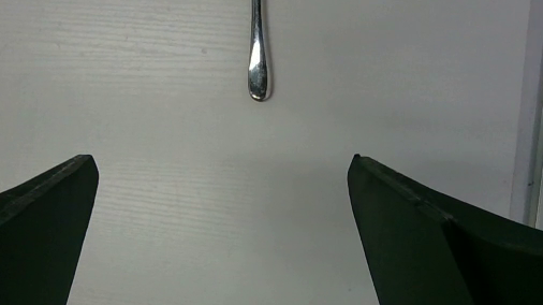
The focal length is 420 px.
From the camera's perspective, does the hand sit right or left of the table edge rail near [540, 66]? Return JSON. -> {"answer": "left"}
Would the fingertips overshoot the level of the table edge rail near [540, 66] were the gripper moved 16 centimetres forward along its axis? Return JSON. -> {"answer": true}
